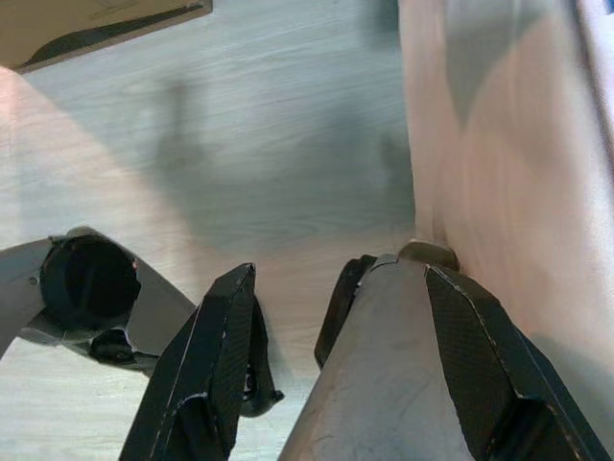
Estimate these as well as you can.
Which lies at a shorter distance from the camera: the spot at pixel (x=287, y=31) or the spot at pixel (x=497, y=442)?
Checking the spot at pixel (x=287, y=31) against the spot at pixel (x=497, y=442), the one with less depth is the spot at pixel (x=497, y=442).

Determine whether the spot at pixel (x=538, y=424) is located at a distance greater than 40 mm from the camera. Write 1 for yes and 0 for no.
1

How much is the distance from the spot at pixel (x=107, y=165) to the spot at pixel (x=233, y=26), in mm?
From the spot at pixel (x=107, y=165) to the spot at pixel (x=233, y=26) it is 328 mm.

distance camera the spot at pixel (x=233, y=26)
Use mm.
The z-distance from the camera to the spot at pixel (x=233, y=26) is 650 mm.

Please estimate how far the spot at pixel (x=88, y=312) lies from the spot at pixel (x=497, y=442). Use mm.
A string stretched from the spot at pixel (x=88, y=312) to the spot at pixel (x=497, y=442) would measure 318 mm.

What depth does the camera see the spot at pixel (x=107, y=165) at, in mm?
From the viewpoint of this photo, the spot at pixel (x=107, y=165) is 695 mm away.

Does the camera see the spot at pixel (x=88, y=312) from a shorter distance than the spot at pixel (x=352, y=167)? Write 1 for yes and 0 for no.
1

